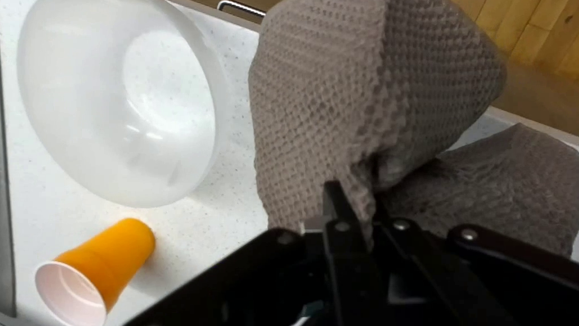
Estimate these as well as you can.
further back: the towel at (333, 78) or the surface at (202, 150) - The surface at (202, 150).
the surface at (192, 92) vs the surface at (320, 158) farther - The surface at (192, 92).
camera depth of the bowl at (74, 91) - 40.8 centimeters.
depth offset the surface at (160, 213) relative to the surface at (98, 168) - 8.8 centimeters.
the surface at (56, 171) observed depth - 52.3 centimeters.
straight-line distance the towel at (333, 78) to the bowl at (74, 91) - 34.4 centimeters.
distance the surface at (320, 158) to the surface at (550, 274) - 8.3 centimeters.
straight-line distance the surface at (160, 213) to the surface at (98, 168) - 11.1 centimeters.
